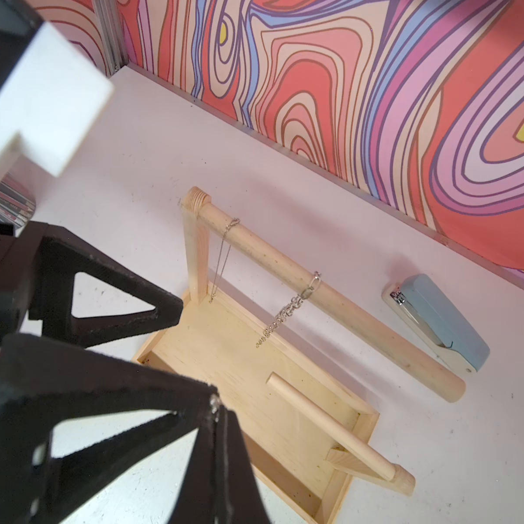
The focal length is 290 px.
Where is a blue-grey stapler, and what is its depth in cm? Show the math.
Position in the image: (420, 302)
Edge pixels: (422, 338), (455, 307)
Size in pixels = sqrt((455 - 422)^2 + (338 - 307)^2) = 45 px
True size: about 6.5 cm
Distance = focal length * true size / size in pixels = 290 * 6.5 / 45 = 41.9 cm
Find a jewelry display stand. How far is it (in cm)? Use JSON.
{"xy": [329, 433], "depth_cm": 27.6}
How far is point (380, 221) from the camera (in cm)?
54.3
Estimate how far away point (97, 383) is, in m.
0.086
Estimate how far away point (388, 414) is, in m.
0.419
